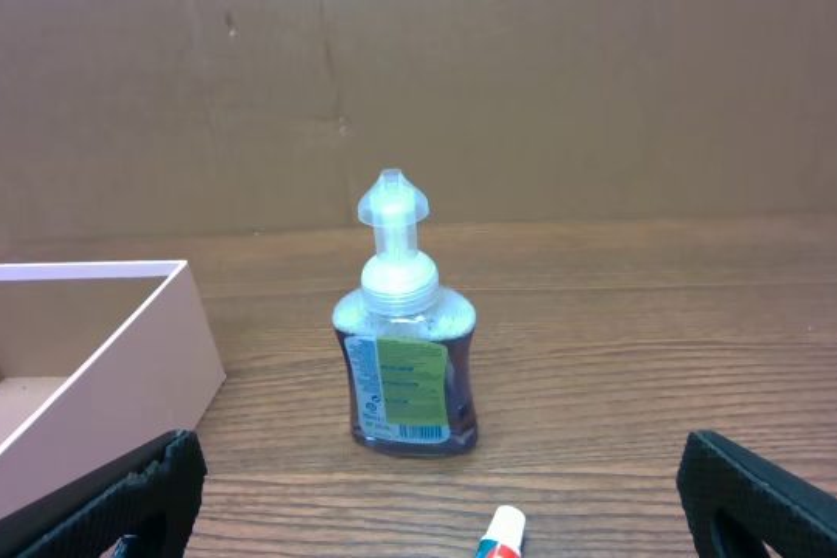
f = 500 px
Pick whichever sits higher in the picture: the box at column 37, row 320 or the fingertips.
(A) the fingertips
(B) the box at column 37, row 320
(B)

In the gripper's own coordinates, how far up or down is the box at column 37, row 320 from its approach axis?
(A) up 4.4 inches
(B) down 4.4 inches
(B)

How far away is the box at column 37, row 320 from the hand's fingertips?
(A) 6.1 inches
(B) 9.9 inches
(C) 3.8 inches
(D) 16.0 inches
(D)

